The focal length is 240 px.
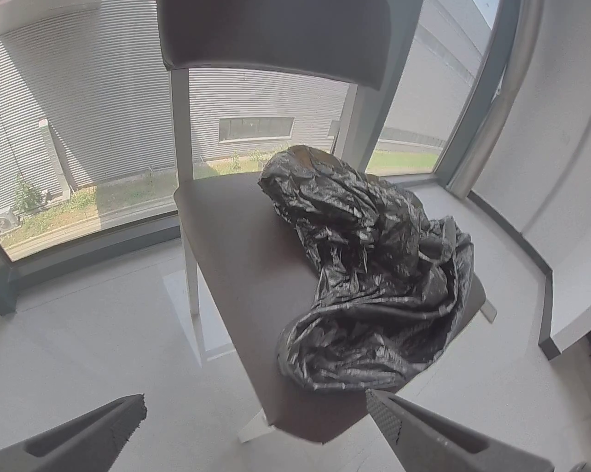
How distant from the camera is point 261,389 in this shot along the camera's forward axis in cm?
15.9

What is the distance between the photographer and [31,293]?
463mm

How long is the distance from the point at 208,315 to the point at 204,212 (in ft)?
1.46

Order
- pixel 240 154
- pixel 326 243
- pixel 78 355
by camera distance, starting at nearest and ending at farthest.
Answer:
pixel 326 243 → pixel 78 355 → pixel 240 154

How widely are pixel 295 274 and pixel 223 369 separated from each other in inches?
17.62

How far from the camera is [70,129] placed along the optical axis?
45.0 cm

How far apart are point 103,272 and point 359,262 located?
0.79m

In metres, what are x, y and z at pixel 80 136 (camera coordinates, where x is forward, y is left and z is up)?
(0.479, 0.566, 0.309)

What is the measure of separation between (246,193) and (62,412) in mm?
661

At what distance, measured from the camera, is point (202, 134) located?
76.5 centimetres

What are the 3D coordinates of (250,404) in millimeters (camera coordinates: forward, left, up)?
(478, 96, -404)

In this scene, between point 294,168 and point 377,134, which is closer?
point 294,168

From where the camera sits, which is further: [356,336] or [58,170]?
[58,170]

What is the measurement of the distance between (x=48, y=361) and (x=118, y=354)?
0.703 feet

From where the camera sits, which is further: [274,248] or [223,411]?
[223,411]

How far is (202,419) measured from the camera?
413mm

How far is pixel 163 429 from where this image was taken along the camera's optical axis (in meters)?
0.37

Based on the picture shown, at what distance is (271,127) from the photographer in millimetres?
902

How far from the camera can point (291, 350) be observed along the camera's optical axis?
0.473 feet

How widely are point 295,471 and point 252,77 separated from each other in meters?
1.13

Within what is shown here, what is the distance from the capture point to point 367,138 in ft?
3.37

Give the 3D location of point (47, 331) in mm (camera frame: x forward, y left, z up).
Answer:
(408, 696, -244)

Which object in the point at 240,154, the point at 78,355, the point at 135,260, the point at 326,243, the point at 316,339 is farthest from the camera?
the point at 240,154
